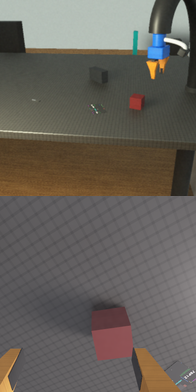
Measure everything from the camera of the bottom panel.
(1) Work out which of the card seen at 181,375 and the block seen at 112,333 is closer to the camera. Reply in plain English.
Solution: The nearer to the camera, of the card seen at 181,375 and the block seen at 112,333, is the block.
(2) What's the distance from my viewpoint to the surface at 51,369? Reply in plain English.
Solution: The distance from the camera to the surface at 51,369 is 29.6 centimetres.
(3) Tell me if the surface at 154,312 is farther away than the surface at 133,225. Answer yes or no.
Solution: yes
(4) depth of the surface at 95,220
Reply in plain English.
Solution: The depth of the surface at 95,220 is 20.5 centimetres.
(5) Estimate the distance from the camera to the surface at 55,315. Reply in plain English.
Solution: The depth of the surface at 55,315 is 25.5 centimetres.
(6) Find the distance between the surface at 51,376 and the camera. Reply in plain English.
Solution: The z-distance from the camera to the surface at 51,376 is 30.2 centimetres.
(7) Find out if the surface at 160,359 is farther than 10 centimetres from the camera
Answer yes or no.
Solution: yes
